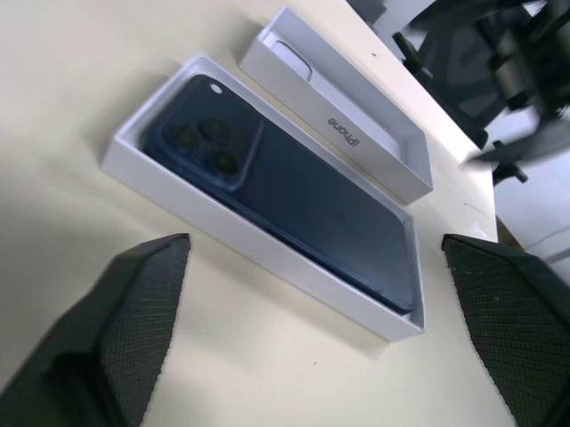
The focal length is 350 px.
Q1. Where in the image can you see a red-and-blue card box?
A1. There isn't a red-and-blue card box in this view.

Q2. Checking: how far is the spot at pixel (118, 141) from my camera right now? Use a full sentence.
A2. The z-distance from the camera to the spot at pixel (118, 141) is 0.133m.

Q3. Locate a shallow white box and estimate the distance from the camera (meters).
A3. (258, 241), 0.158m

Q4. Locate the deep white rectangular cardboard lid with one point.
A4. (343, 120)

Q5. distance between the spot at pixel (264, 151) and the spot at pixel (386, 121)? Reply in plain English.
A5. Straight-line distance, the spot at pixel (264, 151) to the spot at pixel (386, 121): 0.234m.

